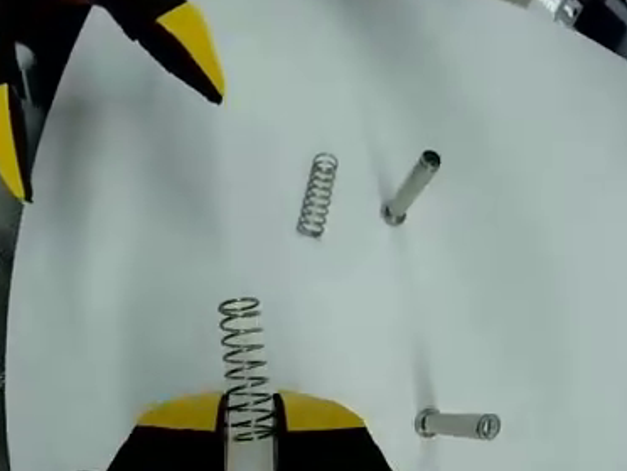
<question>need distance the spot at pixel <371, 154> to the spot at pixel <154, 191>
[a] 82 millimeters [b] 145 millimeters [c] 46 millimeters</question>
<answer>[b] 145 millimeters</answer>
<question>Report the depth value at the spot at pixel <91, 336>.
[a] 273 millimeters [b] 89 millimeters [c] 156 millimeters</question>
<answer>[c] 156 millimeters</answer>
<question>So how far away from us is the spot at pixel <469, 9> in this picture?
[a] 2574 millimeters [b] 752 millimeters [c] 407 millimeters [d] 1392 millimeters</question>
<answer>[c] 407 millimeters</answer>
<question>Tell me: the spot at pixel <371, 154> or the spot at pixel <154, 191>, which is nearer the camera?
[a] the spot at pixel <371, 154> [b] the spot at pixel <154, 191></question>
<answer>[b] the spot at pixel <154, 191></answer>
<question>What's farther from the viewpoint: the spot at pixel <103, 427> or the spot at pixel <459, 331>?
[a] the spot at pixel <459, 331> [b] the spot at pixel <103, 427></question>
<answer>[a] the spot at pixel <459, 331></answer>
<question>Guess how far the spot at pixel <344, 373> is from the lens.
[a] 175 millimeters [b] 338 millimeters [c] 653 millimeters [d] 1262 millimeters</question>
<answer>[a] 175 millimeters</answer>
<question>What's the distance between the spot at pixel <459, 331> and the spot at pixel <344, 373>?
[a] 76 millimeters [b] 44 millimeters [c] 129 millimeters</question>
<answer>[a] 76 millimeters</answer>
